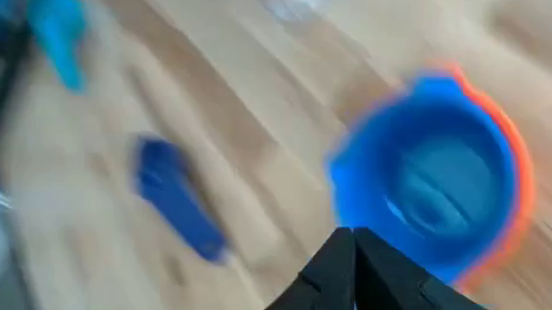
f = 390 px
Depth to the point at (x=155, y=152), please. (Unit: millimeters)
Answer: 342 mm
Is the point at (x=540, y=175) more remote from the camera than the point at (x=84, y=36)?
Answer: no
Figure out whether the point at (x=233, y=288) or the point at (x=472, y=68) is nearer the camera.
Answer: the point at (x=472, y=68)
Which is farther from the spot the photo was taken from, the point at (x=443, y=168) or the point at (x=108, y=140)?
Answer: the point at (x=108, y=140)
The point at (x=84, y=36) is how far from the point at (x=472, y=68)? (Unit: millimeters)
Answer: 466 mm
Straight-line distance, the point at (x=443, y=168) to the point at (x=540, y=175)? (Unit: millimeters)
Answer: 47 mm
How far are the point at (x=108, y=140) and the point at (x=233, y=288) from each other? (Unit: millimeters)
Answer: 240 mm
